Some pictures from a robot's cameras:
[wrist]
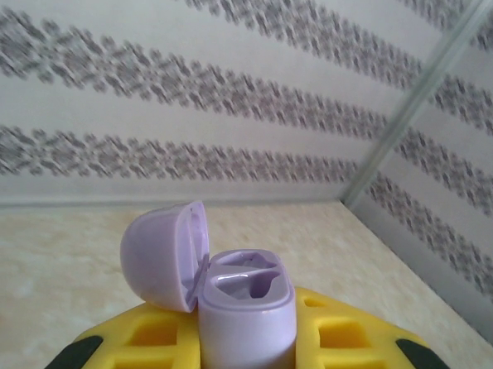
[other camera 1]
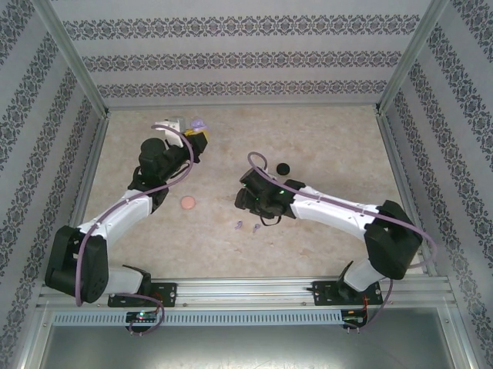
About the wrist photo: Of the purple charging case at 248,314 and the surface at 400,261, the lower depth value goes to the purple charging case at 248,314.
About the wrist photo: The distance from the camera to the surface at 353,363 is 0.058 m.
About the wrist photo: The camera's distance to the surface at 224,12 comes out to 0.434 m.
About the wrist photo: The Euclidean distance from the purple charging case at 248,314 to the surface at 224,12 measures 0.454 m.
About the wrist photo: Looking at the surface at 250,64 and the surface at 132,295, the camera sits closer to the surface at 132,295.
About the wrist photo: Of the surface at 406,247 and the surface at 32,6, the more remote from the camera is the surface at 406,247.
